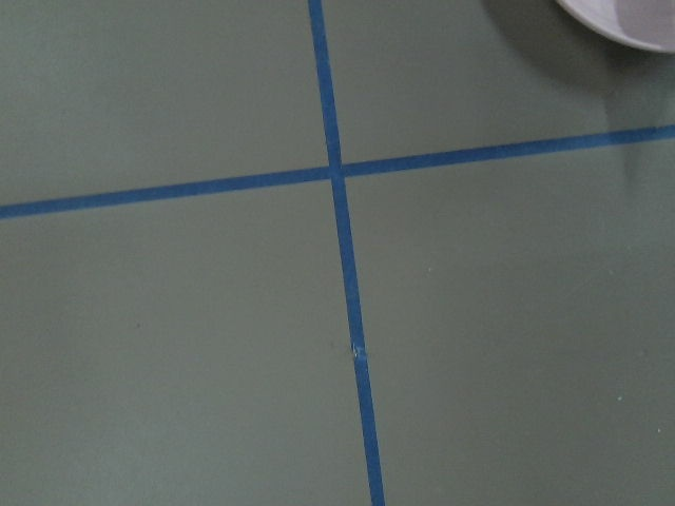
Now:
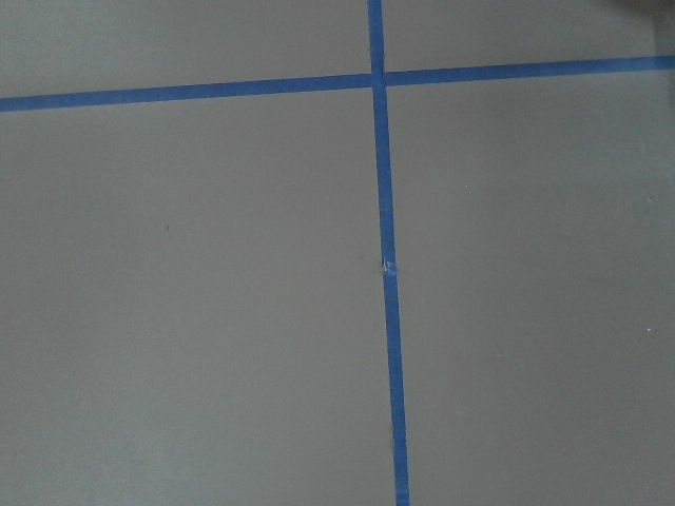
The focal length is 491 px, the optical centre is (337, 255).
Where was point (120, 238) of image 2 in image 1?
[92, 341]
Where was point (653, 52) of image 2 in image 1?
[605, 128]
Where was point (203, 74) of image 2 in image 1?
[163, 175]
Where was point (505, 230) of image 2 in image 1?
[470, 310]
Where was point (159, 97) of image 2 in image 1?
[121, 201]
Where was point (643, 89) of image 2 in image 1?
[598, 164]
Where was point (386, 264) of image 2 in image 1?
[356, 349]
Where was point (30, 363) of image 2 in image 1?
[11, 467]
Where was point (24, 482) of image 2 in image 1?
out of view
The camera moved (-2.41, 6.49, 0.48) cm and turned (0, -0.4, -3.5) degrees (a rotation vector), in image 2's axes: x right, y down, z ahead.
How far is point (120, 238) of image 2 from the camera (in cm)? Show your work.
In image 1: (92, 341)
Lens distortion: small
Without the rotation = (92, 341) rotated by (0, 0.4, 3.5) degrees = (91, 326)
Parallax in y = 326 - 238 = 88 px
Pixels from centre = 326 - 255 = 71 px
Depth = (focal length · move down - pixels from centre · move ahead) / parallax = (491 · 6.49 - 71 · 0.48) / 88 = (3186.59 - 34.08) / 88 = 3152.51 / 88 = 35.8 cm
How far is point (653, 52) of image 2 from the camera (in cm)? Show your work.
In image 1: (605, 128)
Lens distortion: small
Without the rotation = (605, 128) rotated by (0, 0.4, 3.5) degrees = (617, 144)
Parallax in y = 144 - 52 = 92 px
Pixels from centre = 144 - 255 = -111 px
Depth = (focal length · move down - pixels from centre · move ahead) / parallax = (491 · 6.49 - (-111) · 0.48) / 92 = (3186.59 - (-53.28)) / 92 = 3239.87 / 92 = 35.2 cm
